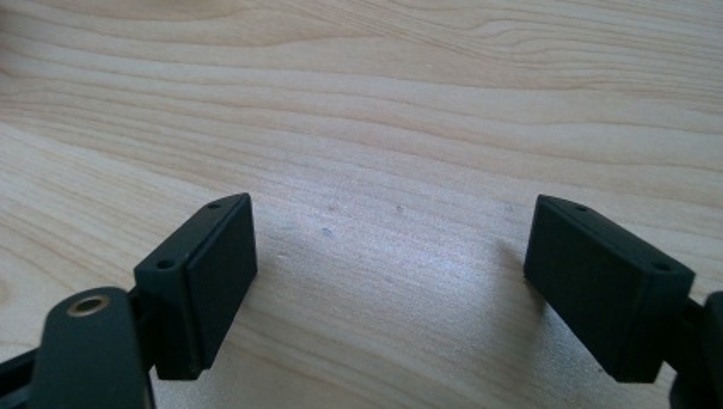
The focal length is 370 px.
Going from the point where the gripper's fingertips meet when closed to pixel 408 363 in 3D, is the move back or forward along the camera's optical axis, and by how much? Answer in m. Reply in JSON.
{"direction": "back", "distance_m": 0.022}

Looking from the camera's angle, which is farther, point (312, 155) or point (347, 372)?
point (312, 155)

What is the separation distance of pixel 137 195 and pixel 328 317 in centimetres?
7.0

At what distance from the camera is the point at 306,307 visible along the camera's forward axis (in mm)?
97

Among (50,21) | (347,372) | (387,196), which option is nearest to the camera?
(347,372)

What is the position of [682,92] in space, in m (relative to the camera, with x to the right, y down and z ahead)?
(0.116, -0.041, 0.132)

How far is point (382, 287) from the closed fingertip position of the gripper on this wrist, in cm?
1.9

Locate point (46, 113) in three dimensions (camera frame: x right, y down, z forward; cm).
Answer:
(-10.9, -3.2, 12.8)

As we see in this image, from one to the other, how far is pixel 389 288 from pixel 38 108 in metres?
0.14

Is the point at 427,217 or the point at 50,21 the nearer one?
the point at 427,217

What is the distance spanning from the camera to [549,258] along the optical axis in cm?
8.3

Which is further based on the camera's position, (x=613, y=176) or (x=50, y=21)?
(x=50, y=21)

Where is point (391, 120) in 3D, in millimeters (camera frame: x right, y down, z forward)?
(11, -29, 126)

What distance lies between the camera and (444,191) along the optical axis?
0.371 ft

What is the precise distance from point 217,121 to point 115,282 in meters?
0.06

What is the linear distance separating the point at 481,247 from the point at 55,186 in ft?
0.43

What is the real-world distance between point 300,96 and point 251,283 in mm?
68

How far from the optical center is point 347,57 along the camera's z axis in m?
0.14

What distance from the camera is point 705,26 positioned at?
0.490ft

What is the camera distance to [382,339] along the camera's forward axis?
0.09m

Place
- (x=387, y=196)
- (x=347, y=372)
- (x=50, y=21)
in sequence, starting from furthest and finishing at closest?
(x=50, y=21) → (x=387, y=196) → (x=347, y=372)

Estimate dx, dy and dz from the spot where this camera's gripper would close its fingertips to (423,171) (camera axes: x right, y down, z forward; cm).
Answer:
(1.1, -1.9, 0.4)

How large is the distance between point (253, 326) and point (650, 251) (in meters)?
0.09

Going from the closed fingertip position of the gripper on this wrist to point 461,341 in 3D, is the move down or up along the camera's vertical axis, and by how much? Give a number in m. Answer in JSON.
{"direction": "down", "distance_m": 0.026}

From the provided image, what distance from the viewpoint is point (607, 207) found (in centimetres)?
11.0

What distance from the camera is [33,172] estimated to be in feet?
0.38

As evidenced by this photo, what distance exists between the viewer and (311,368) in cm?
9.0
